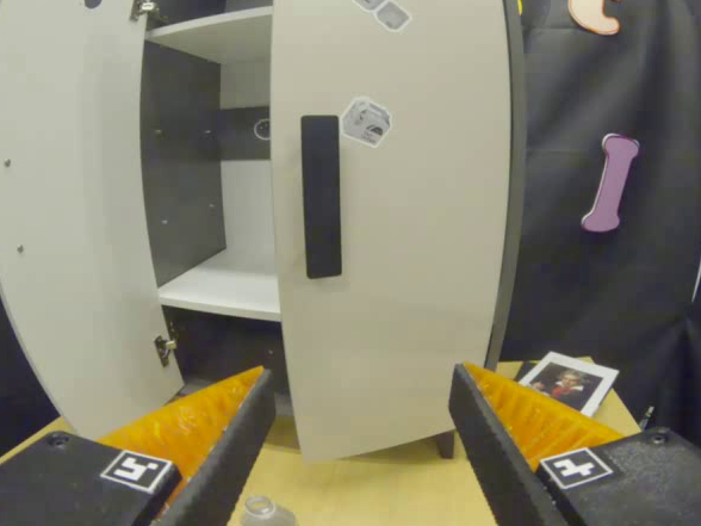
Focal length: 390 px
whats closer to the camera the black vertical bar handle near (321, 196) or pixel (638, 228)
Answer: Going with the black vertical bar handle near (321, 196).
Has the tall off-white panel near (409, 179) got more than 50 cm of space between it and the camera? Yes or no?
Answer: no
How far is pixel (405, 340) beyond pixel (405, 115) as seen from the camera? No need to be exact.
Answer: I'd say 9 cm.
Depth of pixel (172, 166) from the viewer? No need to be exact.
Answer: Close to 53 cm.
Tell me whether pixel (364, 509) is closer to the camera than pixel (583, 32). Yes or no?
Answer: yes
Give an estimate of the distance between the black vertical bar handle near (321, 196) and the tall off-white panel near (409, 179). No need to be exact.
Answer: Straight line: 10 cm.
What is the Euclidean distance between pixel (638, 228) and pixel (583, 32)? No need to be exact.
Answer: approx 64 cm
